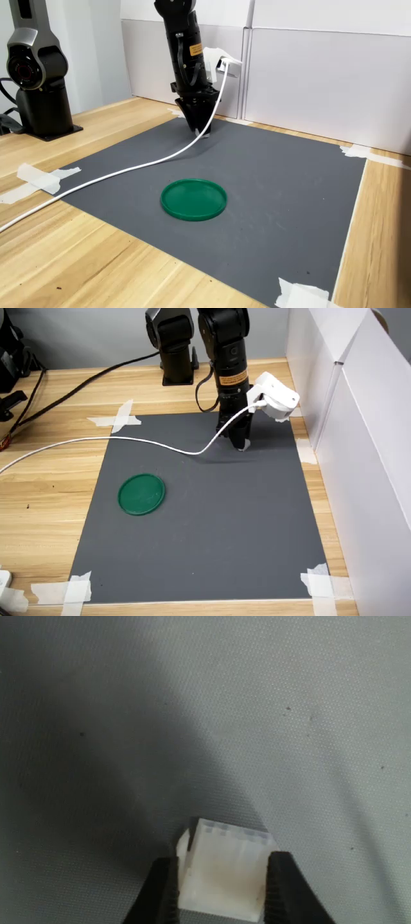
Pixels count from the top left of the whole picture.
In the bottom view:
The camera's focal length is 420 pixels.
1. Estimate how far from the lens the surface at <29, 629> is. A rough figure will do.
11cm from the camera.
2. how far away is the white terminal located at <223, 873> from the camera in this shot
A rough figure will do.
I'd say 12cm.
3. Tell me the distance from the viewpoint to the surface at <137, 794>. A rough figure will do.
The depth is 12cm.
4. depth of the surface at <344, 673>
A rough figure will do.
Its depth is about 11cm.
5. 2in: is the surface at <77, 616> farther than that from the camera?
Yes
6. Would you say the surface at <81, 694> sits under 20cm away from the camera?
Yes
